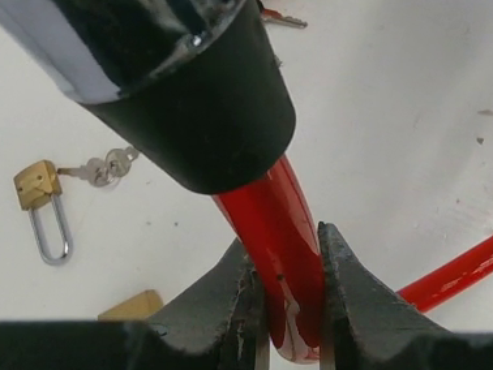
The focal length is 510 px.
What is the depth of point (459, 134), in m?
0.283
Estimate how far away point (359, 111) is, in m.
0.303
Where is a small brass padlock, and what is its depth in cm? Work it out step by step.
Pixel: (37, 183)
Opposite edges: (32, 164), (58, 264)
Apparent span = sqrt((58 - 32)^2 + (264 - 164)^2) = 103 px
Physical span ≈ 7.3 cm
Depth = focal length * physical span / apparent span = 510 * 7.3 / 103 = 36.1 cm
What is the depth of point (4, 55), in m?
0.401
